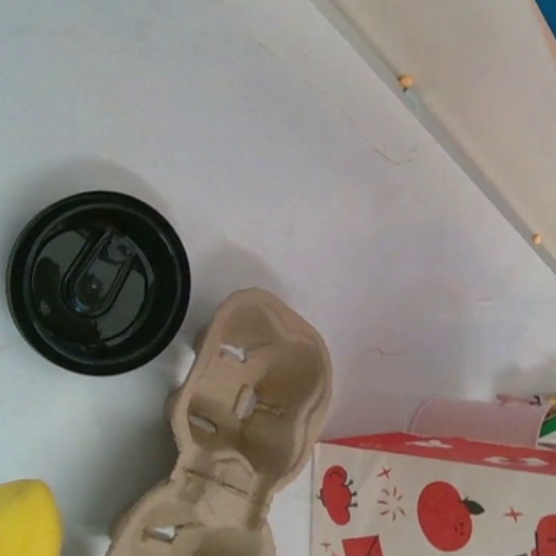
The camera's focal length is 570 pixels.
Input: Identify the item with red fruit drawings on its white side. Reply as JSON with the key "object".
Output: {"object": "box"}
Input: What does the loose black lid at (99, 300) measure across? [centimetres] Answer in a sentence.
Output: It measures about 8.9 cm.
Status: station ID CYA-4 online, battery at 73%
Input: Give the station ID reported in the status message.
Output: CYA-4
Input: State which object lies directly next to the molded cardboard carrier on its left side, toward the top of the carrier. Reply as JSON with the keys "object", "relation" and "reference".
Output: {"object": "black round lid", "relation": "next to", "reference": "molded cardboard carrier"}
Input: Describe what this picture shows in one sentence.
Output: A white surface seen from above holds a black round lid, a tan molded-pulp carrier, part of a yellow object and a white and red box printed with red fruit.
